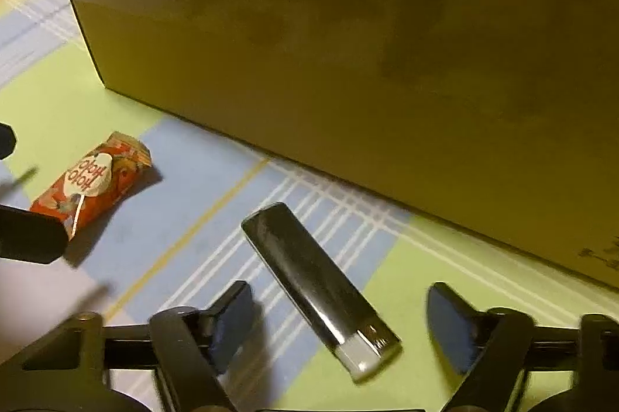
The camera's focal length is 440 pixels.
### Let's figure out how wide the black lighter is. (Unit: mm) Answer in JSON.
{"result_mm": 23}

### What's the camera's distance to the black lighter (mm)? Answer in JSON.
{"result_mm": 165}

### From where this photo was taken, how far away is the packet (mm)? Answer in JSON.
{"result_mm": 181}

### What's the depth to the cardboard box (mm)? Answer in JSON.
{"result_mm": 133}

